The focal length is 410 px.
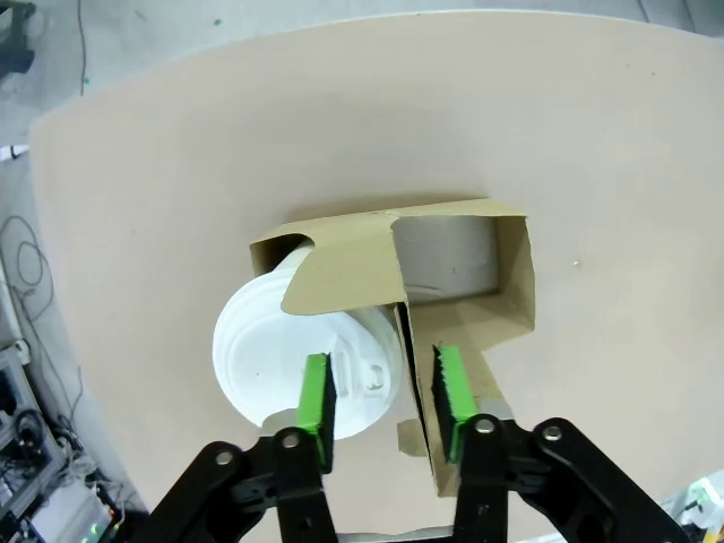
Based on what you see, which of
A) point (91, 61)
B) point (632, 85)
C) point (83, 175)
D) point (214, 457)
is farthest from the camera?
point (91, 61)

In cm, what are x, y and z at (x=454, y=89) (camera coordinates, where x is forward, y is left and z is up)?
(30.6, -7.6, 15.3)

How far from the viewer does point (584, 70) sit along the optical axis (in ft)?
0.963

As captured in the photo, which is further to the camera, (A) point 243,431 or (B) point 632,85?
(A) point 243,431

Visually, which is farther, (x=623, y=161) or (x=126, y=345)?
(x=126, y=345)

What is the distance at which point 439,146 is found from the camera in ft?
1.046

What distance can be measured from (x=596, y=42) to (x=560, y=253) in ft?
0.663

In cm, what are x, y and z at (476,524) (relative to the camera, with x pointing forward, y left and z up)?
(7.3, -2.4, -5.2)

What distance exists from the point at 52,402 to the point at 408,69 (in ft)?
6.364

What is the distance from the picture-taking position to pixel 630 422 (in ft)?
1.259

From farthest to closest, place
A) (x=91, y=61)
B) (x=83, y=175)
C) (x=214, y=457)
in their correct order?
(x=91, y=61), (x=83, y=175), (x=214, y=457)

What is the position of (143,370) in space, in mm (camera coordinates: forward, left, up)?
(384, 231, -98)

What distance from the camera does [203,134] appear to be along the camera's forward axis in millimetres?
321

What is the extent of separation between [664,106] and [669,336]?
24.1 centimetres

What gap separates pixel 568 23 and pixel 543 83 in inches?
2.71

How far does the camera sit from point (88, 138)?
1.058ft

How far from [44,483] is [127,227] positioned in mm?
1778

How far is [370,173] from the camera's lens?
0.327 meters

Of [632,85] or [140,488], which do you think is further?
[140,488]

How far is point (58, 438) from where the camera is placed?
144.4cm

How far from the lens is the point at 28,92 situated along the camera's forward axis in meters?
1.056

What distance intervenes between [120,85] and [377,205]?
0.269 m

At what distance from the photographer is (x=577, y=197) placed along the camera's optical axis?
324 mm
